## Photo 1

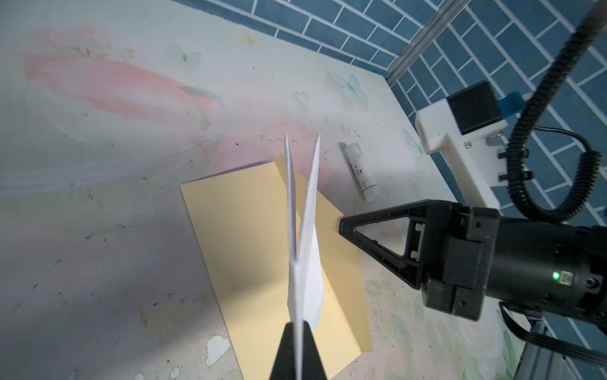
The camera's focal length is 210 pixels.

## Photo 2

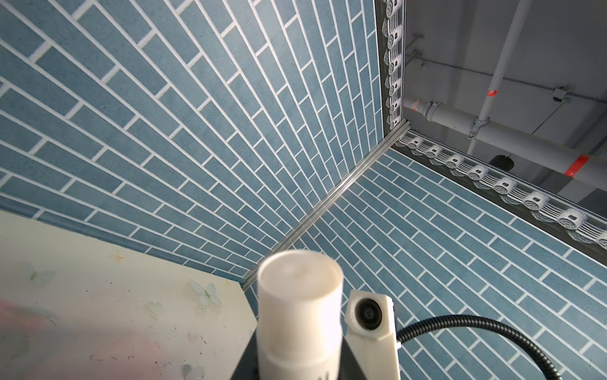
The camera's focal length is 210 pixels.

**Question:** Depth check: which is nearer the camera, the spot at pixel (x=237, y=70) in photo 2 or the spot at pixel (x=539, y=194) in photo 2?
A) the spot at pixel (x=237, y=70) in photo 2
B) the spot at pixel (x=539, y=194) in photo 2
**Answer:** A) the spot at pixel (x=237, y=70) in photo 2

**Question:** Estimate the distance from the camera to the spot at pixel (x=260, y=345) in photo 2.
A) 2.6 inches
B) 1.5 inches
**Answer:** A) 2.6 inches

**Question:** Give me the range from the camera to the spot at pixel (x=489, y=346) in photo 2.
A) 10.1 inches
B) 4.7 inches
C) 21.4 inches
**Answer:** C) 21.4 inches

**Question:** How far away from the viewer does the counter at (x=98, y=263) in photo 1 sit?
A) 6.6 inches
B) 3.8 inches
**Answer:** A) 6.6 inches

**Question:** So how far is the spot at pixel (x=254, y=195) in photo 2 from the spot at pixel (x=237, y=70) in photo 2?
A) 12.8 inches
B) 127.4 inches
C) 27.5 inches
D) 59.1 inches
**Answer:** A) 12.8 inches

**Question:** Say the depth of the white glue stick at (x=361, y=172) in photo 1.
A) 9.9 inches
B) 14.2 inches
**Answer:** B) 14.2 inches

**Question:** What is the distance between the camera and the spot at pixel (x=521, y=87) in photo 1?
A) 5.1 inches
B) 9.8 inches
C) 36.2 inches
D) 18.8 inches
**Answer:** D) 18.8 inches

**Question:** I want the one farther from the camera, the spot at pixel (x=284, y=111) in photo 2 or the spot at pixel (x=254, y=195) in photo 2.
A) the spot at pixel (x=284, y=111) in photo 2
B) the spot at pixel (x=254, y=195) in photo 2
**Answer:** B) the spot at pixel (x=254, y=195) in photo 2

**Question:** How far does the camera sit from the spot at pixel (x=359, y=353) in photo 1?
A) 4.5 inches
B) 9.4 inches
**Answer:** B) 9.4 inches

